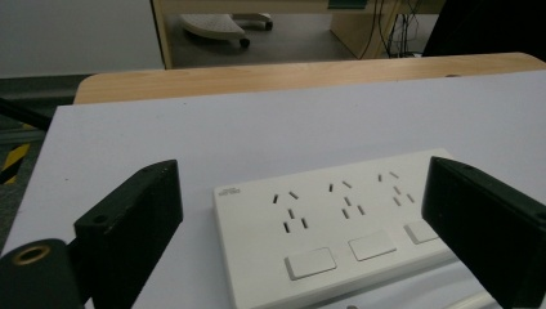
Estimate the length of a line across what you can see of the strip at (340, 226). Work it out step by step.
Real size ≈ 8.9 cm
Endpoints: (330, 168), (352, 290)
Apparent size = √((352 − 330)² + (290 − 168)²) = 124 px
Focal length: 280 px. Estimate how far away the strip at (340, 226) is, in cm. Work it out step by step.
Distance from the camera = focal length × real size / apparent size = 280 × 8.9 / 124 = 20.1 cm
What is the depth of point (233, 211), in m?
0.188
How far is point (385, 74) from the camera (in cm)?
43.9
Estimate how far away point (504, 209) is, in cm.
6.6
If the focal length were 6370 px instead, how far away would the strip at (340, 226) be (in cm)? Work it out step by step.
Distance from the camera = focal length × real size / apparent size = 6370 × 8.9 / 124 = 457.2 cm
